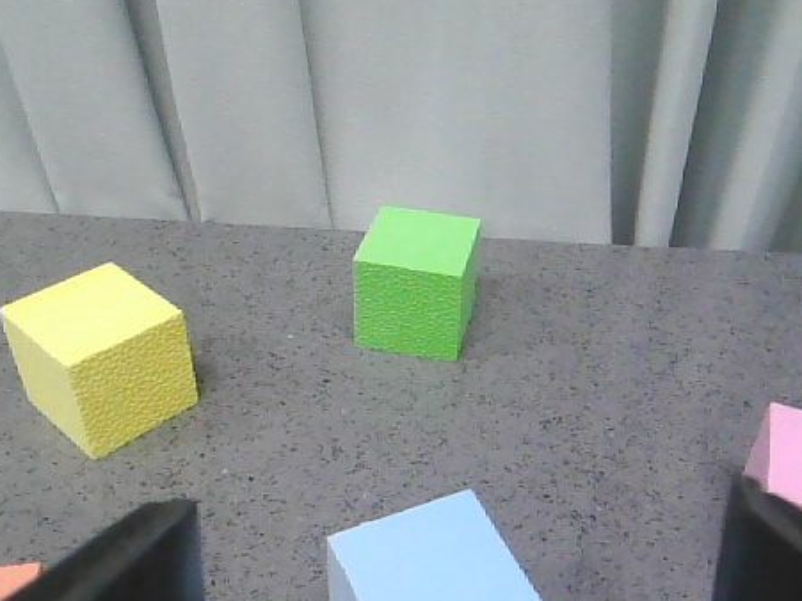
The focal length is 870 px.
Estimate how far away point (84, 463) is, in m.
0.423
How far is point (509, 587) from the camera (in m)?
0.308
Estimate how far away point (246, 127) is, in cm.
55.1
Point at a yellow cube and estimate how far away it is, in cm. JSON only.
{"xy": [98, 345], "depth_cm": 39.8}
